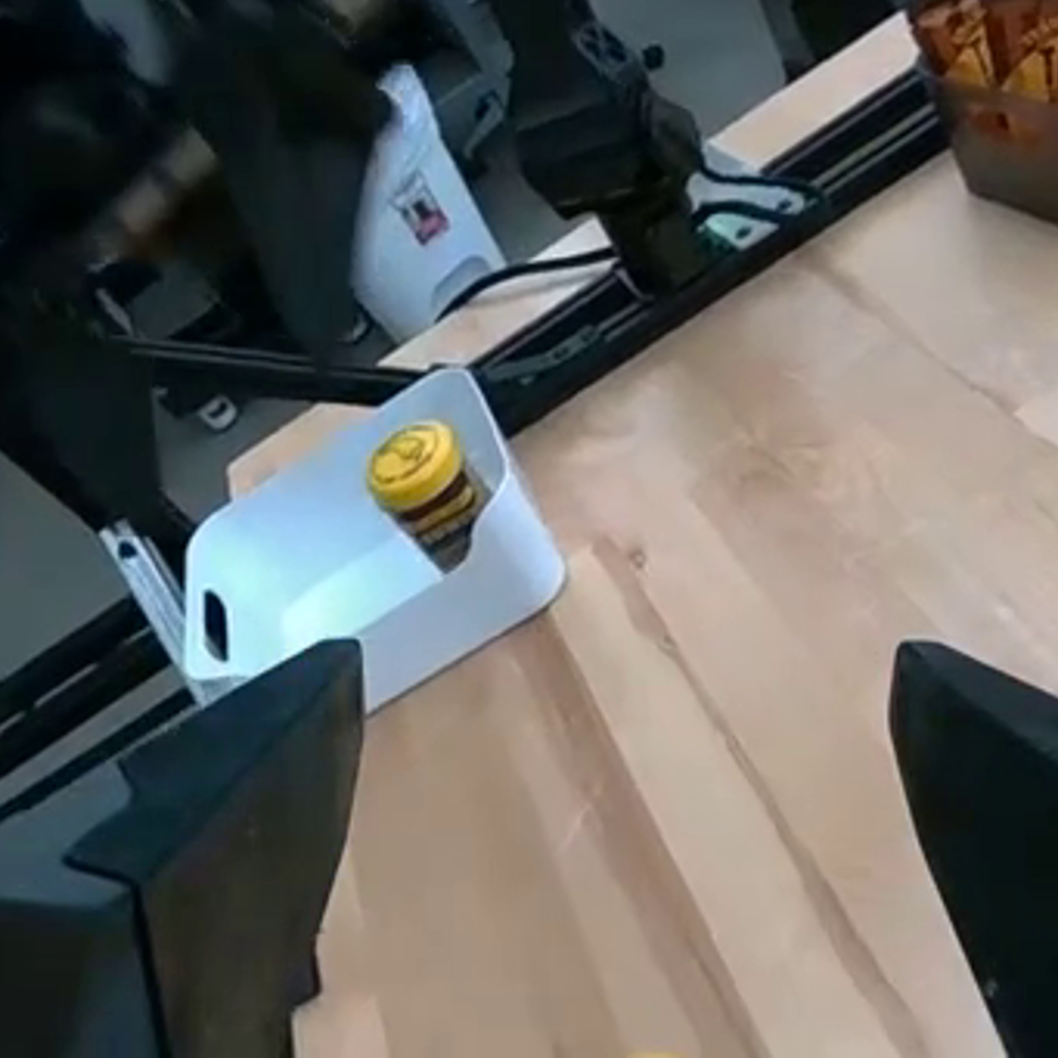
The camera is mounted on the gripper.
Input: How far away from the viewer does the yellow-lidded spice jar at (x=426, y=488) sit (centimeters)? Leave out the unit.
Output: 46.6
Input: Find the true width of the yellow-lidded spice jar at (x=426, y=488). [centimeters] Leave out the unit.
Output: 5.8
